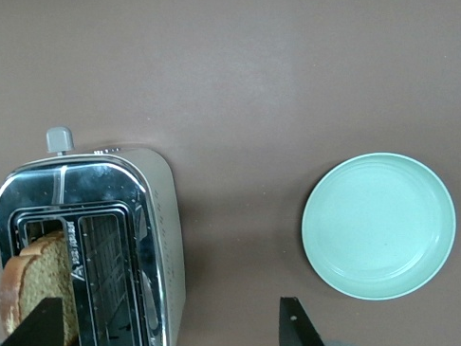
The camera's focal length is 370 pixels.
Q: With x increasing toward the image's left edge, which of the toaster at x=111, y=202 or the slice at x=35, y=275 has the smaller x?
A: The toaster
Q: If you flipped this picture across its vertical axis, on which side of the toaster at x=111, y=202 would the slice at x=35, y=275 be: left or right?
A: Right
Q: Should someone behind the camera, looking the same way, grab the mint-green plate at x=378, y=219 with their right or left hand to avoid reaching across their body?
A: Right
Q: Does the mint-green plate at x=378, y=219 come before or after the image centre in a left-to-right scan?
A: After
